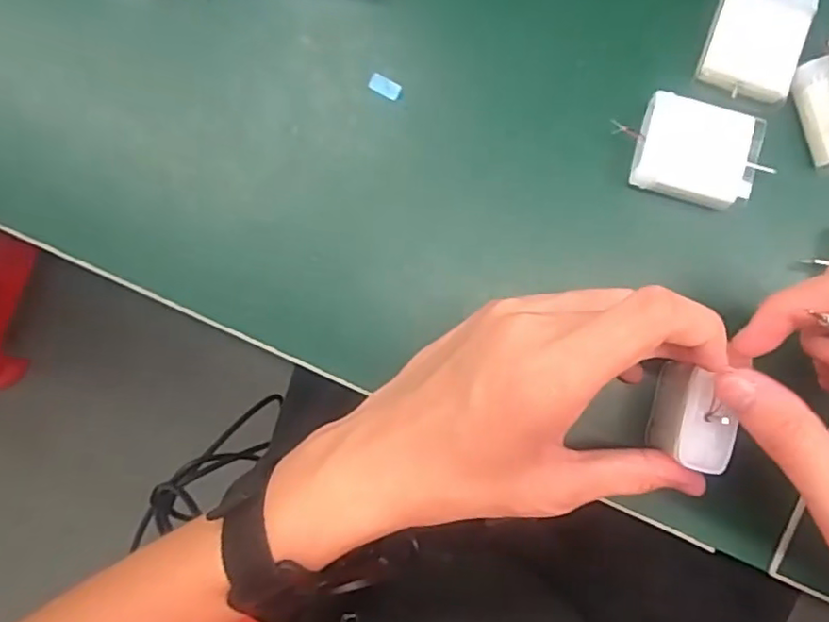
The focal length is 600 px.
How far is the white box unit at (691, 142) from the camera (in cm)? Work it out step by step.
Endpoints: (635, 135), (771, 171)
Actual span ≈ 6.4 cm
Apparent span = sqrt((771 - 635)^2 + (171 - 135)^2) = 141 px
Distance from the camera = focal length * actual span / apparent span = 600 * 6.4 / 141 = 27.2 cm
